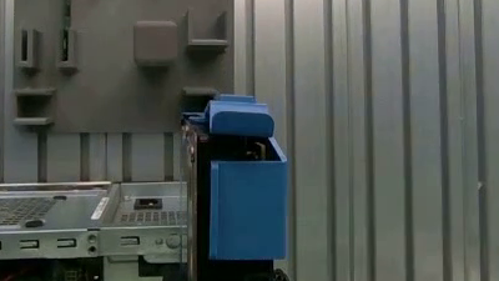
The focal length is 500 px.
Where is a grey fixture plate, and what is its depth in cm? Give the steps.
Pixel: (124, 48)
Edge pixels: (15, 17), (232, 17)
Size in the image = 232 - 15 = 217 px
Real size ≈ 20.1 cm
Distance = focal length × real size / size in the image = 500 × 20.1 / 217 = 46.3 cm
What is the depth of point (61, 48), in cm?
44.1
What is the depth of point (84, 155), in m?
0.463
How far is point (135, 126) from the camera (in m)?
0.463
